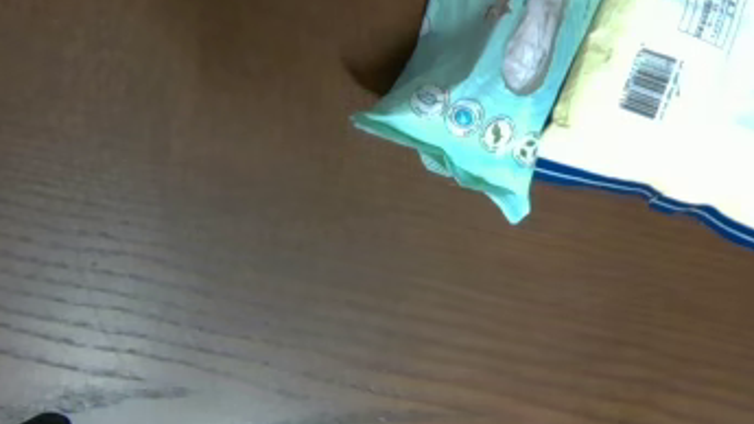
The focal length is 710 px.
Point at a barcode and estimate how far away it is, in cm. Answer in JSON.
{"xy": [654, 68], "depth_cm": 26.8}
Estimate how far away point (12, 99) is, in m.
0.25
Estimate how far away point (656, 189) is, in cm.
28.8
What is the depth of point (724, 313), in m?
0.34
